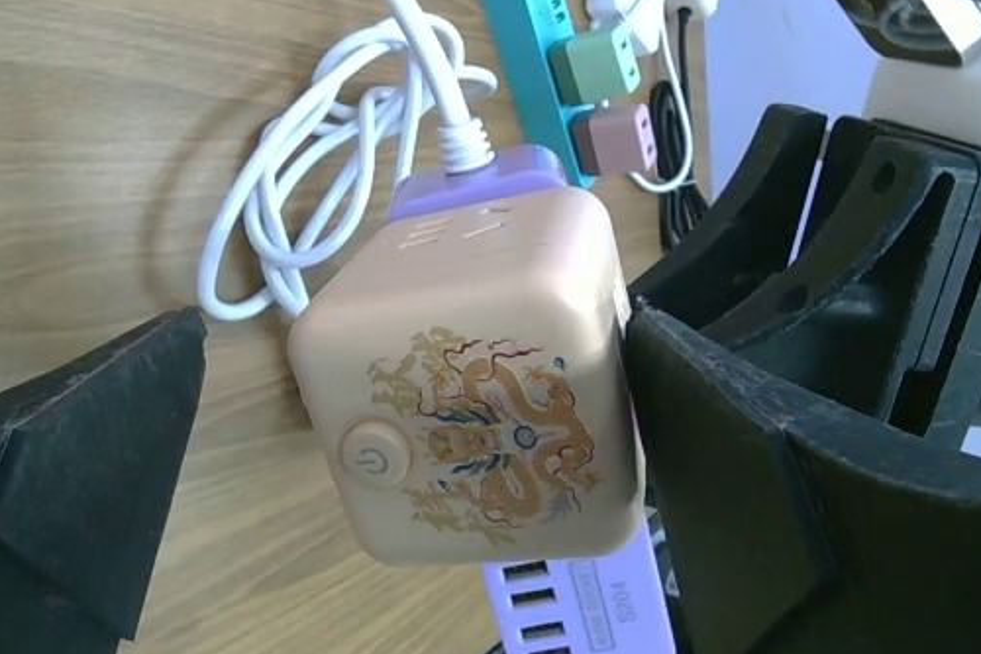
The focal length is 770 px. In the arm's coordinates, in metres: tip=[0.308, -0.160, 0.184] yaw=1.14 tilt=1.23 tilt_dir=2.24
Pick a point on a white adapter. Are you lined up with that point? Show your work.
White adapter: at (458, 356)
Going straight down, the gripper lands at: (413, 324)
Gap right in the picture ≈ -0.013 m, after correcting for the viewing angle (in raw pixels, the point is right of the landing spot)
Gap up in the picture ≈ -0.006 m
Picture right, in the arm's axes = (cos(yaw), sin(yaw)) = (cos(1.14), sin(1.14)) = (0.418, 0.909)
Picture up, in the arm's axes = (-sin(yaw), cos(yaw)) = (-0.909, 0.418)
Move = gap right × picture right + gap up × picture up = -0.013 × (0.418, 0.909) + (-0.006) × (-0.909, 0.418) = (0.000, -0.014) m
New position = tip + move = (0.308, -0.160) + (0.000, -0.014) = (0.308, -0.174) m
Length of the move = √(0.000² + (-0.014)²) = 0.014 m
Lined up (within 0.02 m)? 0.014 < 0.02, so yes
